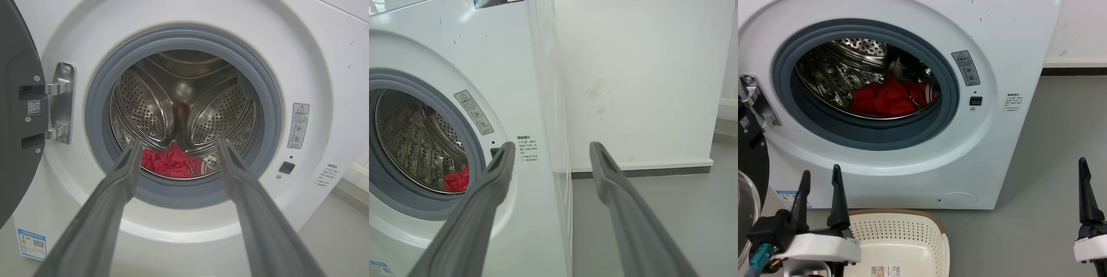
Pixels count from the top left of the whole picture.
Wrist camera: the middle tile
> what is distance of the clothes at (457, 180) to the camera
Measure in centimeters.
about 60.7 centimeters
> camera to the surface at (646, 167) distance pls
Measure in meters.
about 0.966 meters
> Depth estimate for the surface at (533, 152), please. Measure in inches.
about 12.6 inches
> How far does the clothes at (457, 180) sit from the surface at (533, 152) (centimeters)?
about 41.7 centimeters
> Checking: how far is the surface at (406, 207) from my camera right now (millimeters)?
about 444 millimeters
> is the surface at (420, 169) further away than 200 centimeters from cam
no
